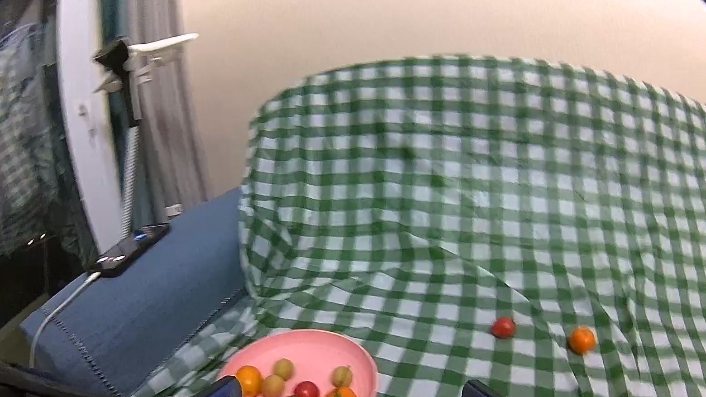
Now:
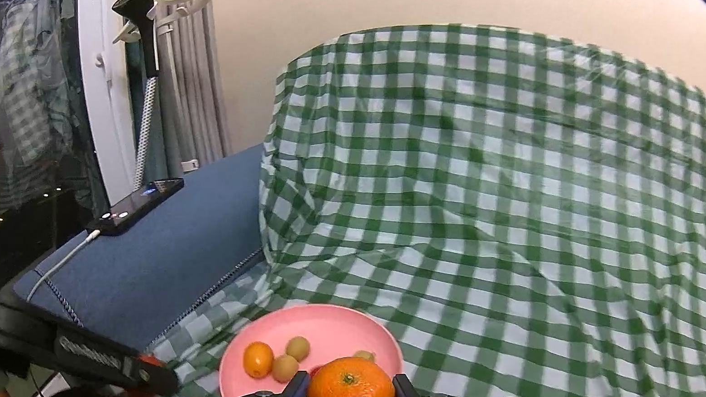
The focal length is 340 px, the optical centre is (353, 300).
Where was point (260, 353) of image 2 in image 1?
[250, 375]
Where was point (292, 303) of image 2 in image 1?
[276, 331]
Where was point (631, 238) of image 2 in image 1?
[592, 239]
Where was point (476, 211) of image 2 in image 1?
[441, 233]
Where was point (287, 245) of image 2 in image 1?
[269, 280]
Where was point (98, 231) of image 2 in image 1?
[98, 273]
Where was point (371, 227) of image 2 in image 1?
[344, 257]
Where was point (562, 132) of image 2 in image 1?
[517, 148]
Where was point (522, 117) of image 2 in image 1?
[478, 140]
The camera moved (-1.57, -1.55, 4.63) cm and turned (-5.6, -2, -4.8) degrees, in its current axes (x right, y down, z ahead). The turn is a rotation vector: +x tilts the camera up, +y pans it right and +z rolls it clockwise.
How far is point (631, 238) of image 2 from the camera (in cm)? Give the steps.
In image 1: (592, 239)
Lens distortion: too large to triangulate
Depth by eye ≈ 45.0 cm
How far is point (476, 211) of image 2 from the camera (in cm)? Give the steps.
In image 1: (441, 233)
Lens distortion: too large to triangulate
Depth by eye ≈ 55.6 cm
